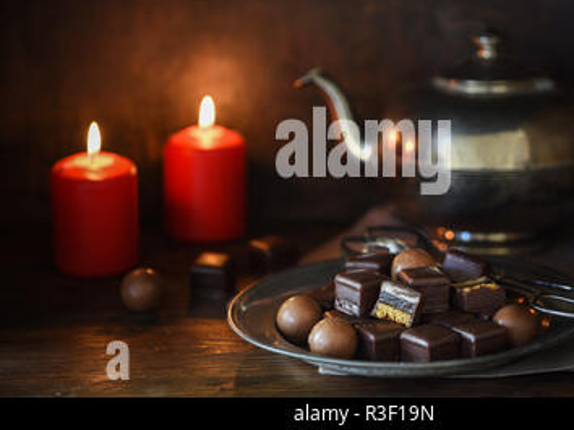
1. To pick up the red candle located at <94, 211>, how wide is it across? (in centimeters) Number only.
5.5
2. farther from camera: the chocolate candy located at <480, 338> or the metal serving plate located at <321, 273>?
metal serving plate
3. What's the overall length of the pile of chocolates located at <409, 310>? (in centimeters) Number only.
14.6
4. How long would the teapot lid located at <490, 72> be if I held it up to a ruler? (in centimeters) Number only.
7.8
